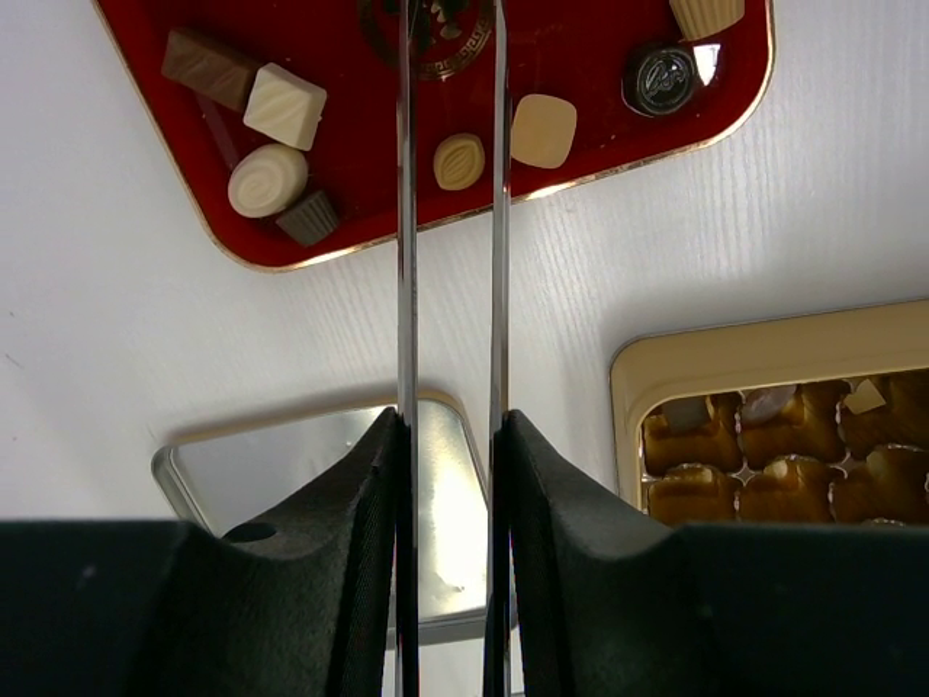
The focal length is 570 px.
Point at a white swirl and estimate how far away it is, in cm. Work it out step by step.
Location: (266, 179)
Endpoints: (236, 212), (297, 151)
Apparent span = √((297 − 236)² + (212 − 151)²) = 86 px
Real span ≈ 3.8 cm
Depth = focal length × real span / apparent span = 570 × 3.8 / 86 = 25.2 cm
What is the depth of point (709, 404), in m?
0.27
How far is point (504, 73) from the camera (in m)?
0.23
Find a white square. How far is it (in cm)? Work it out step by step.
Location: (285, 103)
Endpoints: (270, 137), (299, 78)
Apparent span = √((299 − 270)² + (137 − 78)²) = 66 px
Real span ≈ 2.6 cm
Depth = focal length × real span / apparent span = 570 × 2.6 / 66 = 22.5 cm
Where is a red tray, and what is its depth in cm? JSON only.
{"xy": [161, 145], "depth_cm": 25.3}
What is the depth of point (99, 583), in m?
0.03
